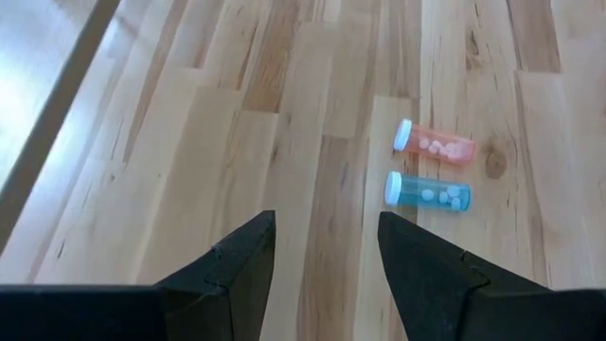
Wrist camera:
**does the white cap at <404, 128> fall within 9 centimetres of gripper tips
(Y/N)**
N

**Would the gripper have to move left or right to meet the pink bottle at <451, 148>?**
right

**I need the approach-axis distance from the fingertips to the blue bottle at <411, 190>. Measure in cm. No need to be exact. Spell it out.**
thirteen centimetres

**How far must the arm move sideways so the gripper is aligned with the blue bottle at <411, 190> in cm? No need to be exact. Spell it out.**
right by seven centimetres

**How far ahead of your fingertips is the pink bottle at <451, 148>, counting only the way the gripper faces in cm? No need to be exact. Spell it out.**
sixteen centimetres

